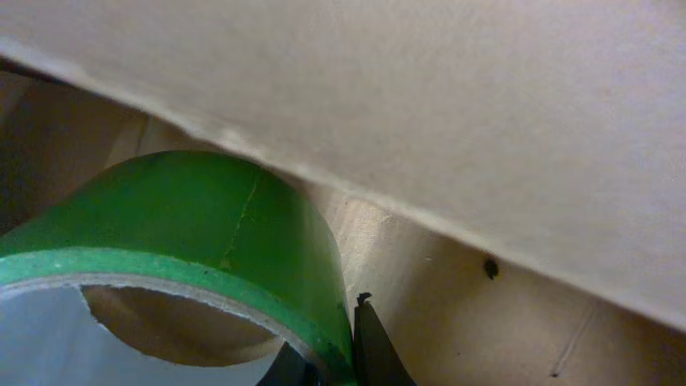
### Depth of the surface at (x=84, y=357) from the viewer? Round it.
11 cm

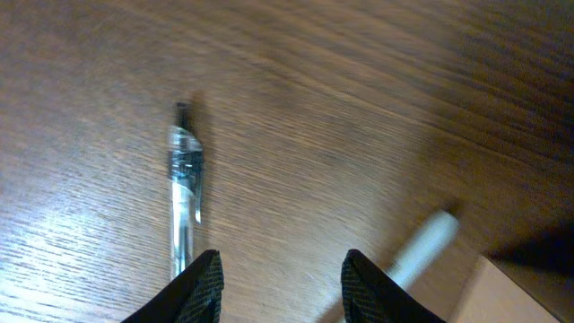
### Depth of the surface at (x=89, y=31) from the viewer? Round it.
12 cm

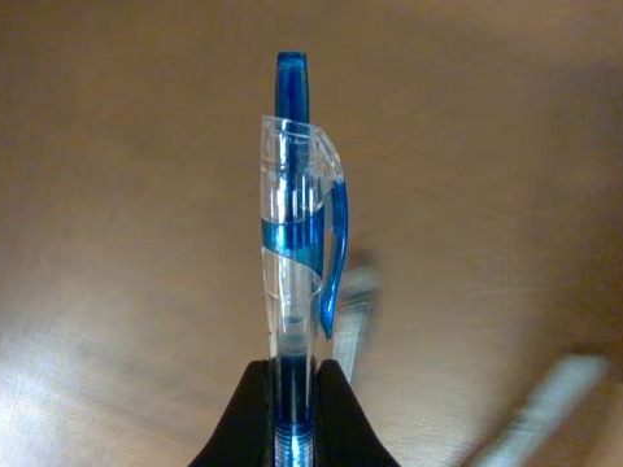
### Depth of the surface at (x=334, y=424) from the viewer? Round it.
6 cm

